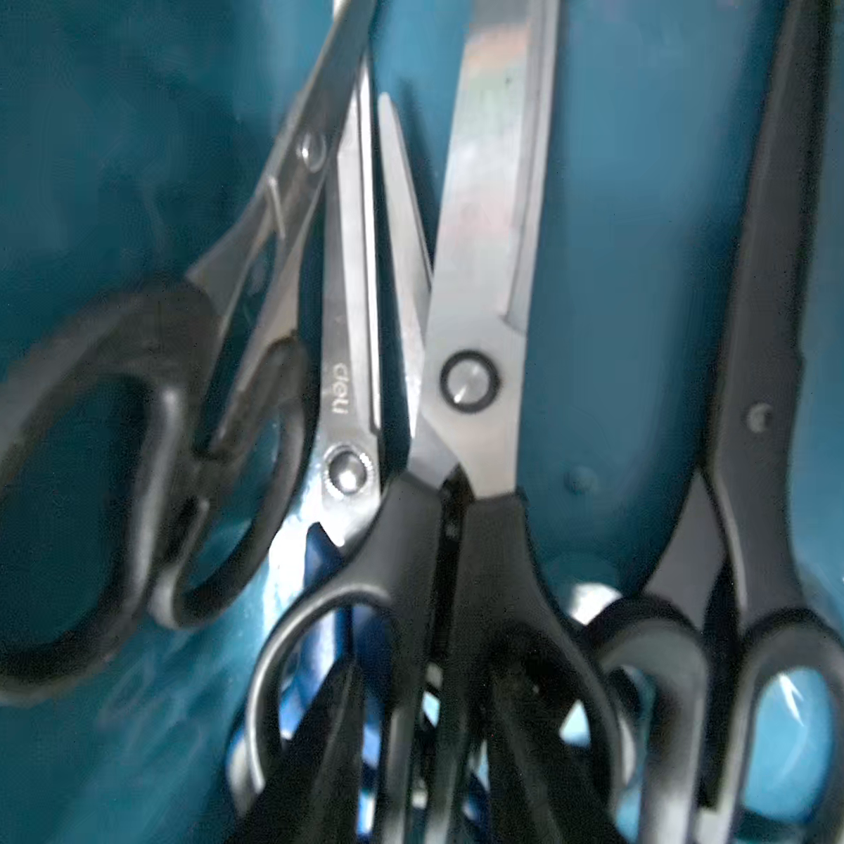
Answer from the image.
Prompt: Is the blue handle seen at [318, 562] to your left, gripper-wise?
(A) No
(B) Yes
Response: (B) Yes

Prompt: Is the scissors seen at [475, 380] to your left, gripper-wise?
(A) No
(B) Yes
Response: (A) No

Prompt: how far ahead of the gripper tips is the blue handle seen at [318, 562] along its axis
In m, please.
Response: 0.007 metres

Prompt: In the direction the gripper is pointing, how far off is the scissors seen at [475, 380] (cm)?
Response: 0.9 centimetres

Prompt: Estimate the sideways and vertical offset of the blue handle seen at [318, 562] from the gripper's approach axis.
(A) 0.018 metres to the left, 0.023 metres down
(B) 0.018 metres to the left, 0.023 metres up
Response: (B) 0.018 metres to the left, 0.023 metres up

